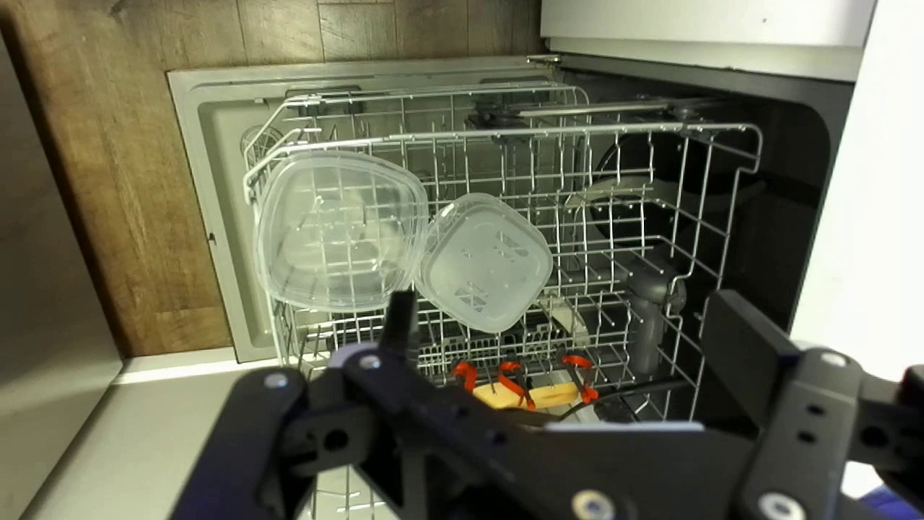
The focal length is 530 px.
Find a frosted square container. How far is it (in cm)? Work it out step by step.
Location: (488, 263)
Edge pixels: (446, 313), (517, 211)
Span in the image = √((517 − 446)² + (313 − 211)²) = 124 px
Real span ≈ 15.2 cm
Depth = focal length × real span / span in the image = 530 × 15.2 / 124 = 65.0 cm
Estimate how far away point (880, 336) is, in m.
0.401
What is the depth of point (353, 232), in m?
0.642
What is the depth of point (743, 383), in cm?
13.8
